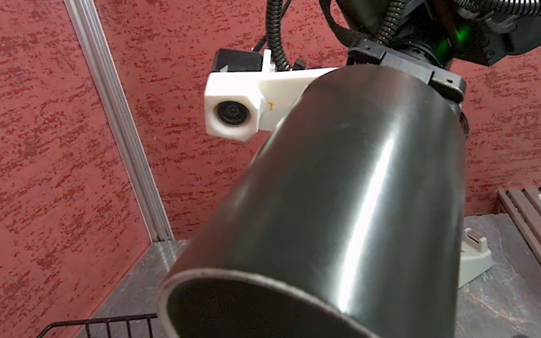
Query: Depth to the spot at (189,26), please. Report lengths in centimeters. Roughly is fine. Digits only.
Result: 71
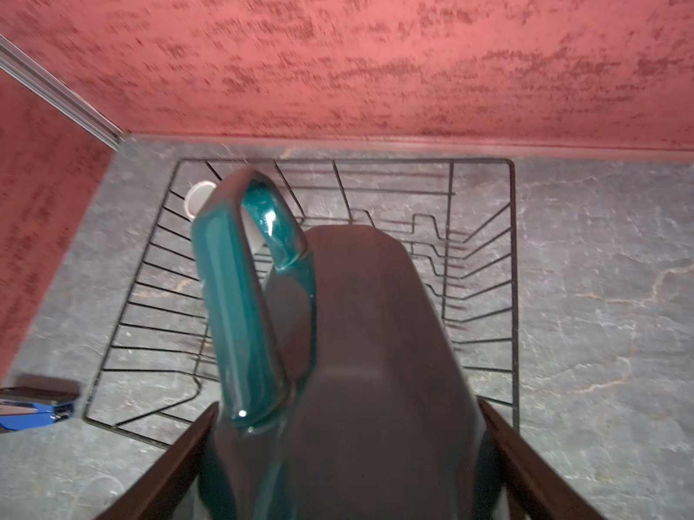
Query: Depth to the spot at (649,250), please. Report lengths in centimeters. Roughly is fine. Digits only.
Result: 36
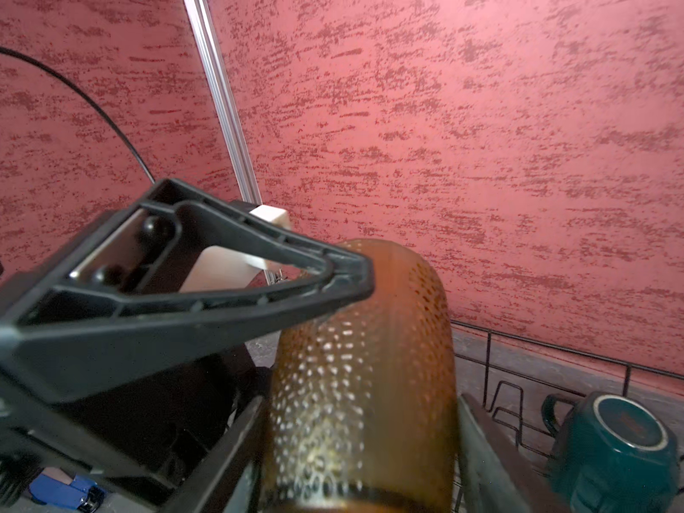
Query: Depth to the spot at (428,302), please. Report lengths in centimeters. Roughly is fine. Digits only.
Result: 10
